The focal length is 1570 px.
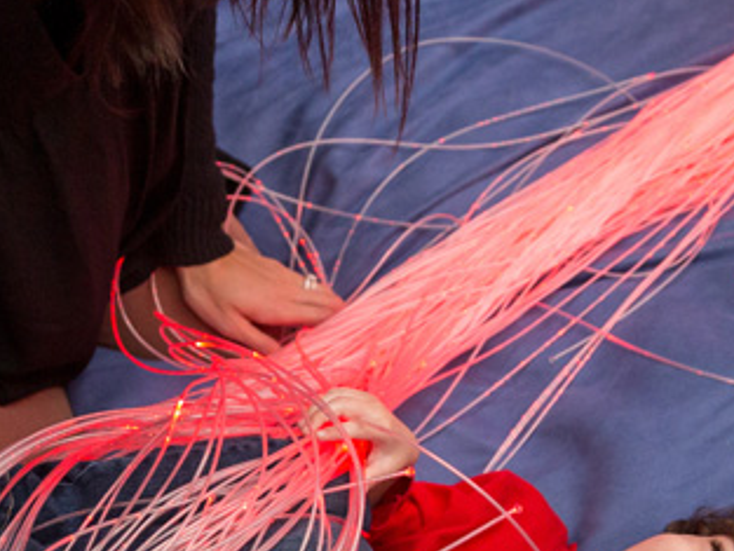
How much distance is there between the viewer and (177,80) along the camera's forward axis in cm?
151

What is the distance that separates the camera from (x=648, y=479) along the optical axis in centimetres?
161

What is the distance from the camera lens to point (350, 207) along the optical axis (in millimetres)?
1933

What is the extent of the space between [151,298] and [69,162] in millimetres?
370

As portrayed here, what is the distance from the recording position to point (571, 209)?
1.82m

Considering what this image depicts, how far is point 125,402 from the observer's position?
1713 millimetres

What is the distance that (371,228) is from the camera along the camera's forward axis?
75.5 inches

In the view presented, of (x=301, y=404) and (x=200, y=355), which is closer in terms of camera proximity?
(x=301, y=404)

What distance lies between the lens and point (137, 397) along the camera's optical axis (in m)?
1.72

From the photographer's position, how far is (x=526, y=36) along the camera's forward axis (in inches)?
83.1

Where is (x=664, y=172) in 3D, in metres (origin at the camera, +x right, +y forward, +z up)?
(0.35, 1.86, 0.12)

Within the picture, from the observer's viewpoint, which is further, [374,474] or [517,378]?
[517,378]

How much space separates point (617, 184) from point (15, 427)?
0.74 metres

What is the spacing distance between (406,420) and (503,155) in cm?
40

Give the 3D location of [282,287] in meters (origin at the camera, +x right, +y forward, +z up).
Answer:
(-0.10, 1.77, -0.01)

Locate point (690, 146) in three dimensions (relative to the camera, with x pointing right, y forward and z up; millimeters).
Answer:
(381, 1865, 153)

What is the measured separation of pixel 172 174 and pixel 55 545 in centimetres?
46

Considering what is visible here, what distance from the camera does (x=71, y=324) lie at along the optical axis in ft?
5.12

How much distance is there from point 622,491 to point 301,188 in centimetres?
59

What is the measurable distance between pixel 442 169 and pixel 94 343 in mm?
517
